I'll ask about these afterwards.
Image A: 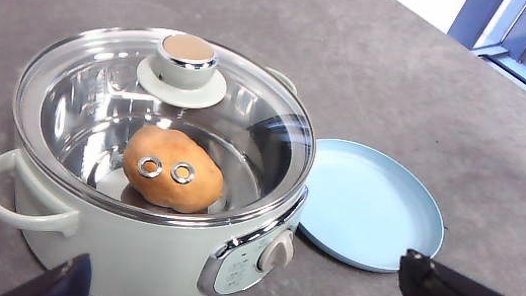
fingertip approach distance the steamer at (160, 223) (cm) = 15
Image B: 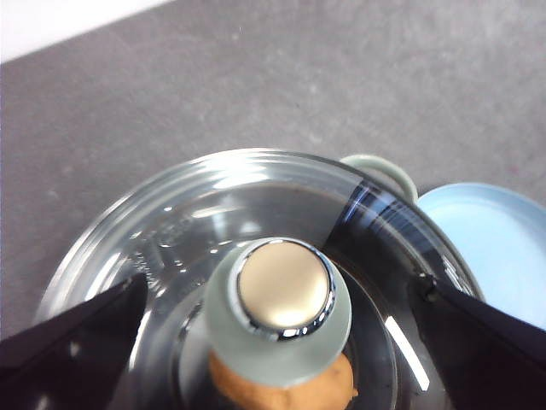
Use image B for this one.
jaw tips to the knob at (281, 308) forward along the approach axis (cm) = 2
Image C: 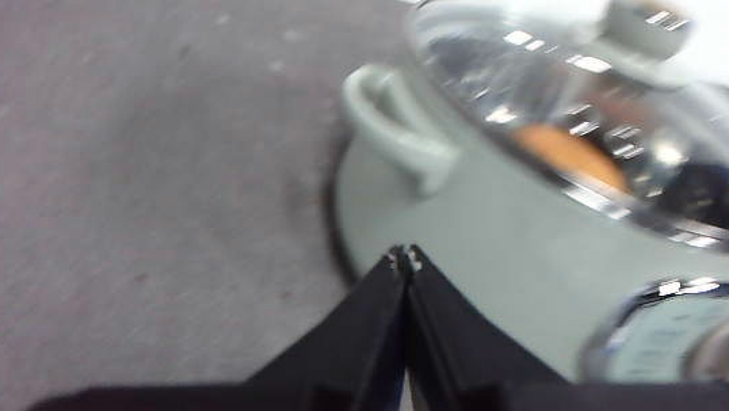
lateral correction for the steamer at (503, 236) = right
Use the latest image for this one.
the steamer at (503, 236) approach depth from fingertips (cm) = 12
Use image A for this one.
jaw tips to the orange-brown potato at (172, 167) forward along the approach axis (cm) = 24
